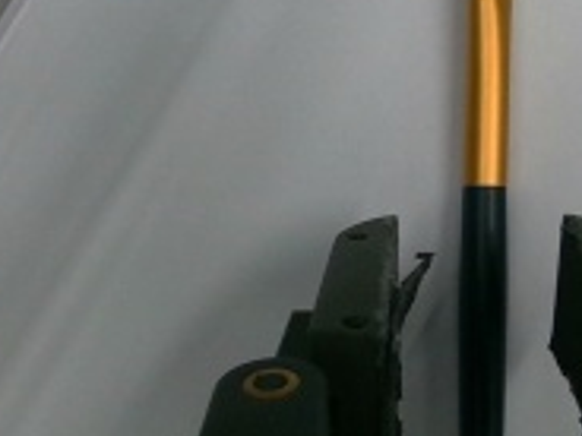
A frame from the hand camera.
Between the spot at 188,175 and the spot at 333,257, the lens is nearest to the spot at 333,257.
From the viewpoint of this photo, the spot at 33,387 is 13.0 cm away.
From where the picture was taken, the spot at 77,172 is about 13.0 cm away.
